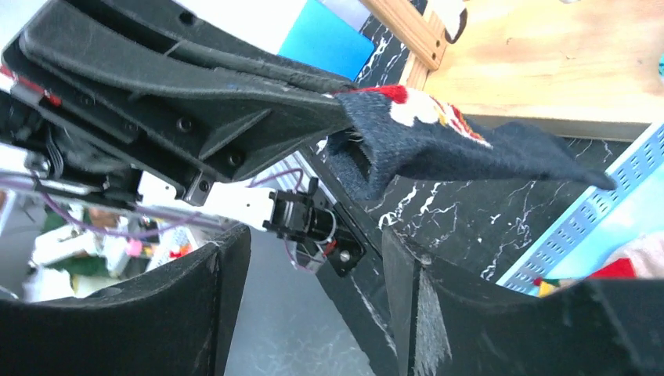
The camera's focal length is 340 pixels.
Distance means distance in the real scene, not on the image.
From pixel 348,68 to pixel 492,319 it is 70.6 centimeters.
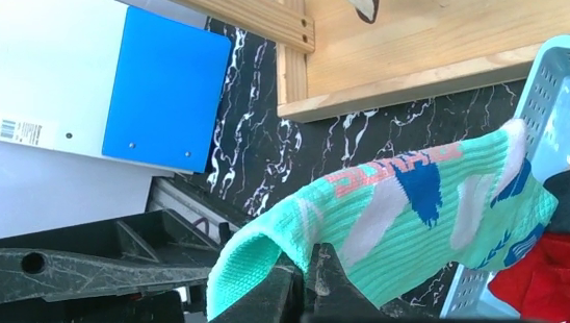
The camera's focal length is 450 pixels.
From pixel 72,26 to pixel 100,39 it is 3.8 centimeters.
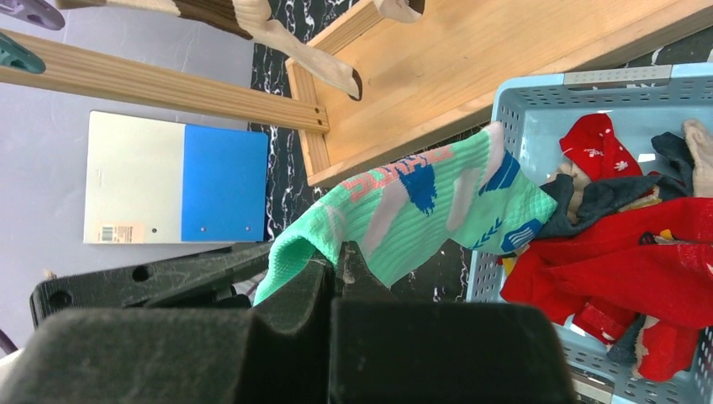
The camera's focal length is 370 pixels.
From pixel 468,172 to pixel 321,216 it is 10.9 centimeters.
